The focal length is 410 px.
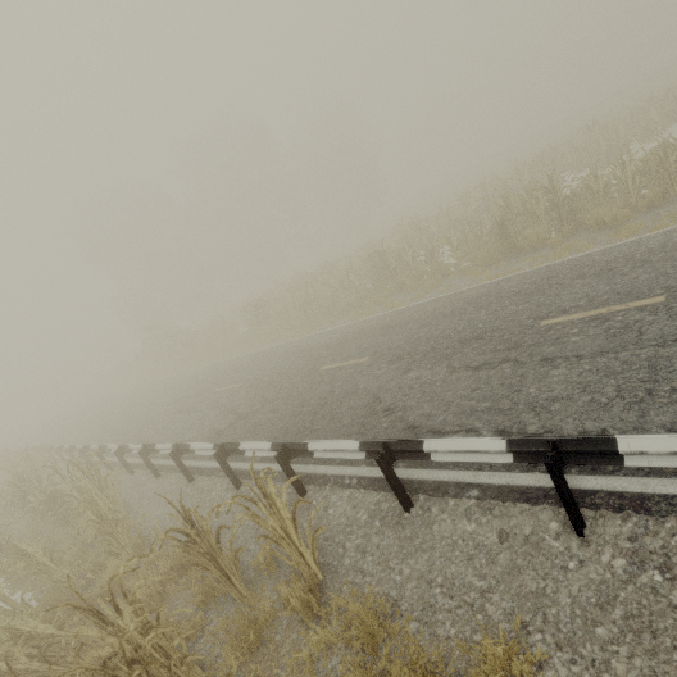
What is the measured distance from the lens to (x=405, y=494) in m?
5.23

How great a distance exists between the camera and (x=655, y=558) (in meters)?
3.44

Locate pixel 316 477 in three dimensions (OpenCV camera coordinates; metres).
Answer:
(-0.39, 2.31, 6.86)

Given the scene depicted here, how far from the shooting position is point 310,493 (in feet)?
21.9

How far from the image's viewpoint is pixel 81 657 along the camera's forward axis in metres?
5.62

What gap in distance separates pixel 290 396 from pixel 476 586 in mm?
7129

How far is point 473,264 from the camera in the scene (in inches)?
550

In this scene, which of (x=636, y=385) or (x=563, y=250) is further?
(x=563, y=250)

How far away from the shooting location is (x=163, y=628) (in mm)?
3839

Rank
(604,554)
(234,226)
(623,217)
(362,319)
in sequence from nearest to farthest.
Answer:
1. (604,554)
2. (623,217)
3. (362,319)
4. (234,226)

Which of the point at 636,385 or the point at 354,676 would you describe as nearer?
the point at 354,676

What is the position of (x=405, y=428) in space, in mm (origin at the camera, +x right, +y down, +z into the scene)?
(1071, 1449, 6645)

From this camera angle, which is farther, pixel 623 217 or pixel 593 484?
pixel 623 217

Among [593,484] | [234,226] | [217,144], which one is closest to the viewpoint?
[593,484]

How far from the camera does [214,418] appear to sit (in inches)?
483

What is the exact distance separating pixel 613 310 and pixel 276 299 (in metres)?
16.6
